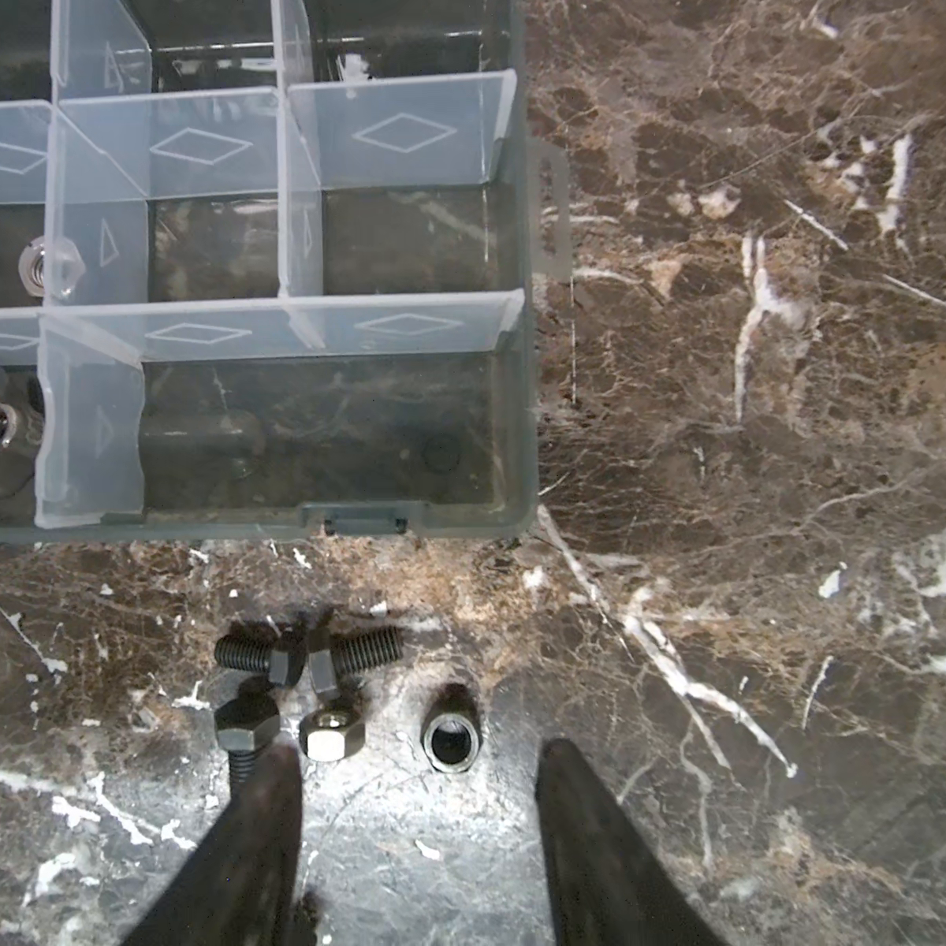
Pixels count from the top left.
Say whether the arm needs to shift left or right to align with the smoky-grey plastic organiser box seen at x=261, y=418.
A. left
B. right
-> A
Do I correct left or right to get aligned with the silver nut seen at x=329, y=727?
A. left
B. right
-> A
Is the smoky-grey plastic organiser box seen at x=261, y=418 higher or lower than the gripper's aim point in the wrist camera, and by what distance?
-> 0.3 in up
distance camera the silver nut seen at x=329, y=727
A. 7.4 in
B. 3.6 in
-> A
Measured only along the gripper's pointing direction, how far away from the fingertips is the smoky-grey plastic organiser box seen at x=261, y=418?
A. 5.4 in
B. 21.8 in
C. 2.7 in
D. 10.9 in
-> A
